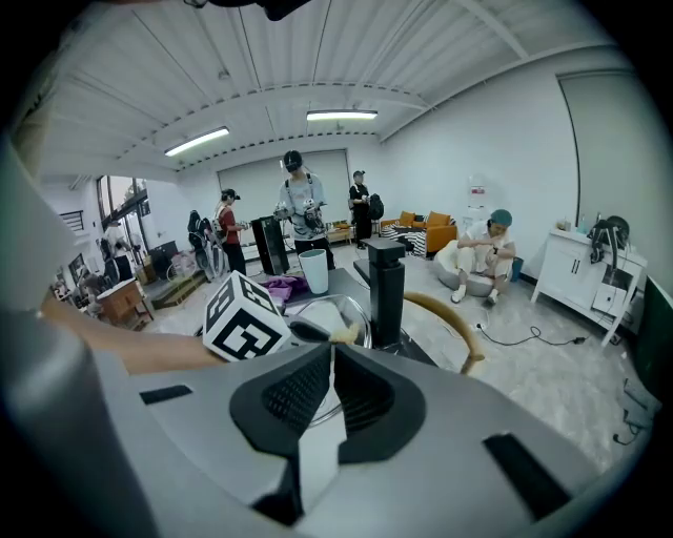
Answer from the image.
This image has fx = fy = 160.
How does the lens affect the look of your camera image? The wide fisheye lens bends straight lines and leaves the corners dark.
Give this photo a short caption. Gripper's view of a busy white workshop
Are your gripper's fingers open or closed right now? Closed or nearly closed
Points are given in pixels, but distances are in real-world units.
Distance of point <409, 148> relative to point <249, 315>? About 4.12 meters.
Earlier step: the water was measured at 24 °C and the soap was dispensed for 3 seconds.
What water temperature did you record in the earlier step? The water was measured at 24 °C.
Distance from point <287, 124> to the point near <343, 321>? About 3.88 meters.
